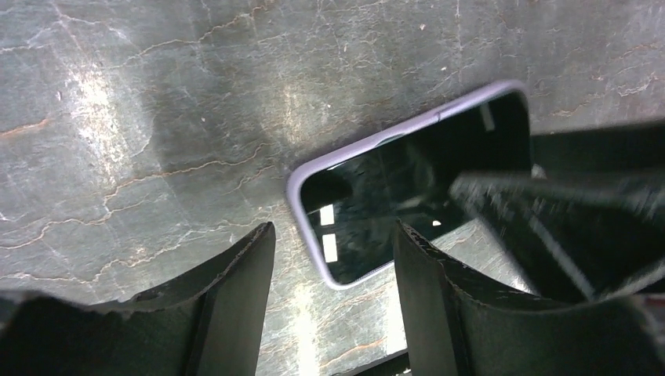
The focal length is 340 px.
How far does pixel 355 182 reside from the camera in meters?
0.176

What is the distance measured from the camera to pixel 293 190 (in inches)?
6.75

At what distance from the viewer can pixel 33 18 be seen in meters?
0.113

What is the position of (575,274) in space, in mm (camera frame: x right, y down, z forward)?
(99, 36, 140)

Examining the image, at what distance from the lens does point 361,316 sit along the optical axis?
8.78 inches

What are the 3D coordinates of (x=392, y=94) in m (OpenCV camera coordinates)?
(0.029, -0.050, 0.178)

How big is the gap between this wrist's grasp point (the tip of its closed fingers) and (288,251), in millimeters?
45

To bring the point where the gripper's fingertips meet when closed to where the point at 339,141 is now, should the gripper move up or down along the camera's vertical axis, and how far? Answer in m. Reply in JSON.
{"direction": "up", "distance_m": 0.043}

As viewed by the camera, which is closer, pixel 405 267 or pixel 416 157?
pixel 405 267

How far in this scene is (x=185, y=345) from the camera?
0.061 metres

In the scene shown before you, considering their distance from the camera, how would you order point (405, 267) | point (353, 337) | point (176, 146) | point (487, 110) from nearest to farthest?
point (405, 267)
point (176, 146)
point (487, 110)
point (353, 337)

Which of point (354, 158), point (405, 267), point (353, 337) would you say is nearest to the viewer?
point (405, 267)

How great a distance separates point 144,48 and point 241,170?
6.2 centimetres

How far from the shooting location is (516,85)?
0.690ft

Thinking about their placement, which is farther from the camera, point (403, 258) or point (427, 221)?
point (427, 221)

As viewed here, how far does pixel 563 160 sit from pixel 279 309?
190 mm

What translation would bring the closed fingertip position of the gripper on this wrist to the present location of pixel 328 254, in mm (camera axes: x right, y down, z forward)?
(-4, 19, 43)

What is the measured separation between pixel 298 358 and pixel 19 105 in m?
0.188

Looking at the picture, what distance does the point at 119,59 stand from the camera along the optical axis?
126 mm

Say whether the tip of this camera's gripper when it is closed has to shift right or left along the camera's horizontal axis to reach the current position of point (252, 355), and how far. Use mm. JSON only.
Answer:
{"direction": "left", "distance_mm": 26}

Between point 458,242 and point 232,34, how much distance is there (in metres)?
0.191

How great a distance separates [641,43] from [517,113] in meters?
0.132

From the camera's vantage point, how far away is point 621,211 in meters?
0.120

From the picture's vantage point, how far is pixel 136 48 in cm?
12.7

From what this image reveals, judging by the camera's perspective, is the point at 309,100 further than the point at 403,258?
Yes

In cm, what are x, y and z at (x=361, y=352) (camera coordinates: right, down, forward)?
(1.7, 11.4, 23.5)

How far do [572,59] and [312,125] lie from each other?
18.7 centimetres
